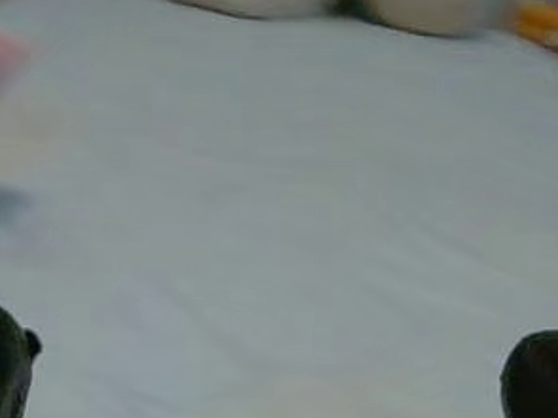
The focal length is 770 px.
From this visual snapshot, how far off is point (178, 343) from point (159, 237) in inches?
4.27

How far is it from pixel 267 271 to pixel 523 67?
2.264 ft

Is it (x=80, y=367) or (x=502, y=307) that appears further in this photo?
(x=502, y=307)

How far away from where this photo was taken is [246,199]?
1.671 ft

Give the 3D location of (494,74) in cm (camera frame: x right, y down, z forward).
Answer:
(25.2, -15.6, 94.7)

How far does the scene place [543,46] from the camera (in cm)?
114.9

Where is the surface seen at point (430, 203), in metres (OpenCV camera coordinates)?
(0.106, -0.003, 0.557)

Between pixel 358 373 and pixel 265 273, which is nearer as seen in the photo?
pixel 358 373

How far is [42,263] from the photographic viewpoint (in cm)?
38.8

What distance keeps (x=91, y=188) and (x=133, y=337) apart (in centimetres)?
16.9

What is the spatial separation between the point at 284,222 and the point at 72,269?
0.15 m

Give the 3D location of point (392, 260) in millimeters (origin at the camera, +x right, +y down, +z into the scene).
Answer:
(67, 31, 462)

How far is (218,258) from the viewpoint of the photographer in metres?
0.43

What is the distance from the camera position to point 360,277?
0.43m

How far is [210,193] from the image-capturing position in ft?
1.67

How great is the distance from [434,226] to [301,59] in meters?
0.42

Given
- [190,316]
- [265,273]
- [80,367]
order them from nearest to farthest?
[80,367] < [190,316] < [265,273]

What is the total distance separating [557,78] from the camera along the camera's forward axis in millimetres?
975

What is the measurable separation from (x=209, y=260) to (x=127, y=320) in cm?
8.2

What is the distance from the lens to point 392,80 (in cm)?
88.1

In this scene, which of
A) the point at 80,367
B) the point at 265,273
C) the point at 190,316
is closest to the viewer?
the point at 80,367

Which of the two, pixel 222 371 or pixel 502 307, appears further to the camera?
pixel 502 307

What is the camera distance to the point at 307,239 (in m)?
0.47
